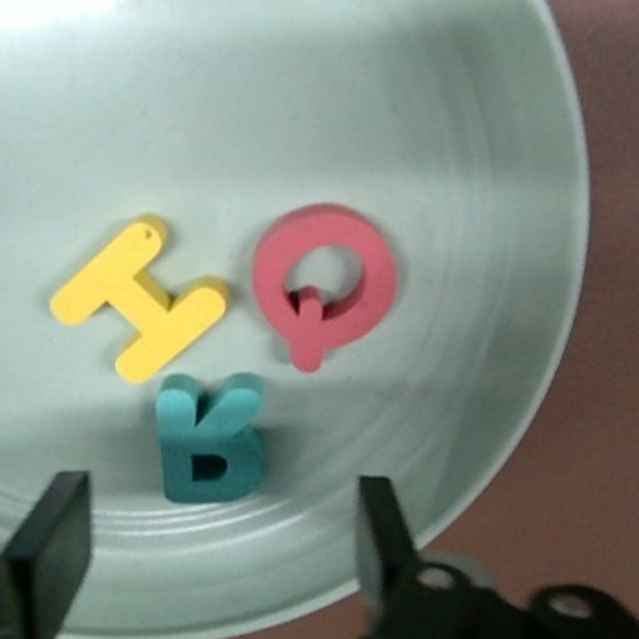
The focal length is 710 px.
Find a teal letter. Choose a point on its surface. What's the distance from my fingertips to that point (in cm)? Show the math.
Where the fingertips would meet: pixel (223, 530), depth ≈ 16.4 cm
Teal letter: pixel (211, 436), depth ≈ 17.4 cm
Ahead = object depth - fingertip depth = 17.4 - 16.4 = 1.0 cm
Right of the fingertips ≈ -0.3 cm
Down from the fingertips ≈ -1.9 cm
Distance = sqrt(ahead^2 + right^2 + down^2) = sqrt(1.0^2 + (-0.3)^2 + (-1.9)^2) = 2.2 cm
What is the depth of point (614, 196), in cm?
16.6
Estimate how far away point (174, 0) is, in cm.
14.8
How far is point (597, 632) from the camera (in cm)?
9.9
